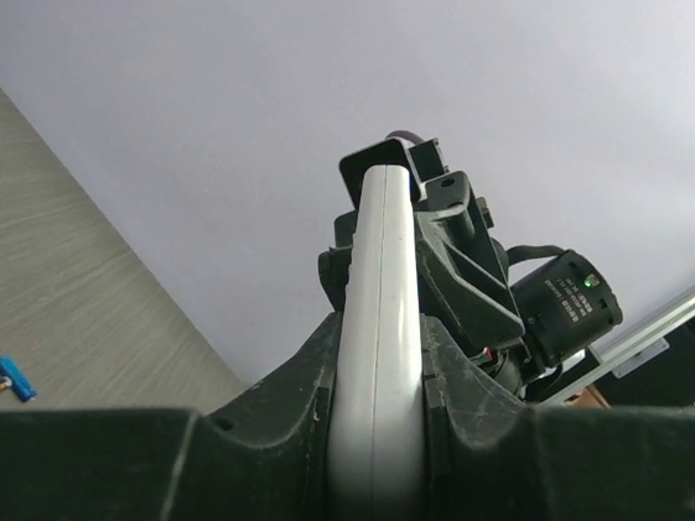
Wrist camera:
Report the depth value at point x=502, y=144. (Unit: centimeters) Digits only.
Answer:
81.0
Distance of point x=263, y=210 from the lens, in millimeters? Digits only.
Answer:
818
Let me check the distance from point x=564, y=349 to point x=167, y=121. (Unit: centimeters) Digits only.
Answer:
66.5
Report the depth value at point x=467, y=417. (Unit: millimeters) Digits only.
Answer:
76
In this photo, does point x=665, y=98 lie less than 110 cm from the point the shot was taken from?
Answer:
yes
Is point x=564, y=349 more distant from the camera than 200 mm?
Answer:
yes
